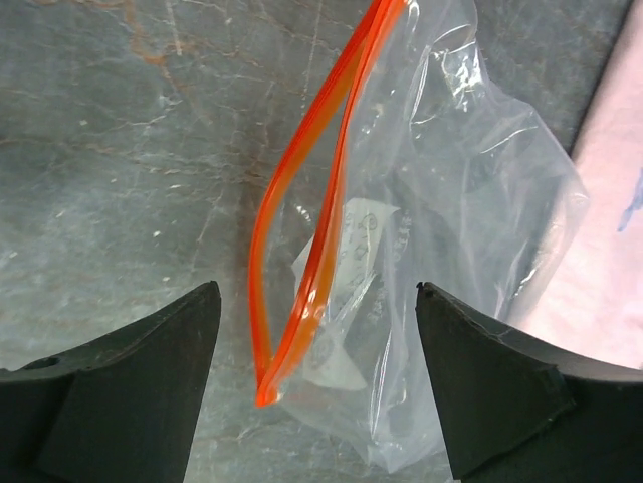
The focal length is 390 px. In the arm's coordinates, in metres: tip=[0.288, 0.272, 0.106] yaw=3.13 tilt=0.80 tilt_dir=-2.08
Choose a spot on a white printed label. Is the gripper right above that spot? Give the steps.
White printed label: pixel (329, 367)
Spot straight below the gripper: (310, 283)
Error right in the picture ≈ 0.056 m
Error up in the picture ≈ -0.095 m
Picture right, in the arm's axes = (cos(yaw), sin(yaw)) = (cos(3.13), sin(3.13)) = (-1.000, 0.012)
Picture up, in the arm's axes = (-sin(yaw), cos(yaw)) = (-0.012, -1.000)
Move = error right · picture right + error up · picture up = 0.056 · (-1.000, 0.012) + (-0.095) · (-0.012, -1.000) = (-0.055, 0.096) m
Goal = tip + move = (0.288, 0.272) + (-0.055, 0.096) = (0.233, 0.368) m
Length of the move = √((-0.055)² + 0.096²) = 0.111 m
Lined up (within 0.02 m)? 0.111 ≥ 0.02, so no
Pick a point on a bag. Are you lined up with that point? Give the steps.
Bag: pixel (452, 180)
Spot straight below the gripper: (310, 283)
Error right in the picture ≈ 0.159 m
Error up in the picture ≈ 0.033 m
Picture right, in the arm's axes = (cos(yaw), sin(yaw)) = (cos(3.13), sin(3.13)) = (-1.000, 0.012)
Picture up, in the arm's axes = (-sin(yaw), cos(yaw)) = (-0.012, -1.000)
Move = error right · picture right + error up · picture up = 0.159 · (-1.000, 0.012) + 0.033 · (-0.012, -1.000) = (-0.159, -0.031) m
Goal = tip + move = (0.288, 0.272) + (-0.159, -0.031) = (0.129, 0.241) m
Length of the move = √((-0.159)² + (-0.031)²) = 0.162 m
Lined up (within 0.02 m)? 0.162 ≥ 0.02, so no
